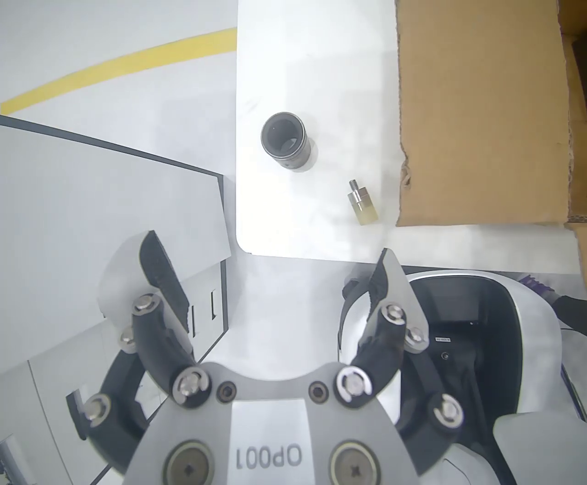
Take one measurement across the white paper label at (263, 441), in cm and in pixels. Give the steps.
Real size ≈ 2.0 cm
Edge pixels: (229, 441), (310, 441)
Apparent size = 310 - 229 = 81 px
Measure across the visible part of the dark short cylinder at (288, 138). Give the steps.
Real size ≈ 4.9 cm
Edge pixels: (271, 156), (303, 124)
Apparent size = sqrt((303 - 271)^2 + (156 - 124)^2) = 45 px
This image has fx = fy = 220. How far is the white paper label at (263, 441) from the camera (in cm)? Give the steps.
Depth = focal length * real size / apparent size = 220 * 2.0 / 81 = 5.4 cm
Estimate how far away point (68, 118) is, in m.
1.113
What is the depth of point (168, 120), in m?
0.998
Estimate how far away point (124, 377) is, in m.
0.071
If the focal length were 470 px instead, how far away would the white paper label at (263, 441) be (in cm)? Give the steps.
Depth = focal length * real size / apparent size = 470 * 2.0 / 81 = 11.6 cm
